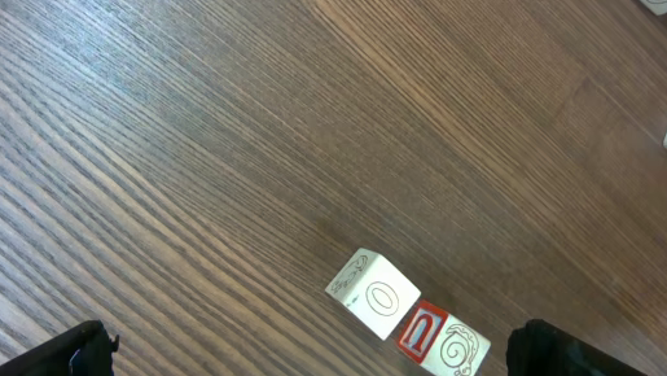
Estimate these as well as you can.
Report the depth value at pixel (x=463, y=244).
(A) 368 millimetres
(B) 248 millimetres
B

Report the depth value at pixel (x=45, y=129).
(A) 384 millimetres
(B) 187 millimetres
B

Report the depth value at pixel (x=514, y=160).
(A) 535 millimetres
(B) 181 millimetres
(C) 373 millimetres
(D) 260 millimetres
D

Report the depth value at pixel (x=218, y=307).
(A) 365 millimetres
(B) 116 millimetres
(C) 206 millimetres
C

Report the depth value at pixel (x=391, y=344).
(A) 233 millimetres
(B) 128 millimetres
A

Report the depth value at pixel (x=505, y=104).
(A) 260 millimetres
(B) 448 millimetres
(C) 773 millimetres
A

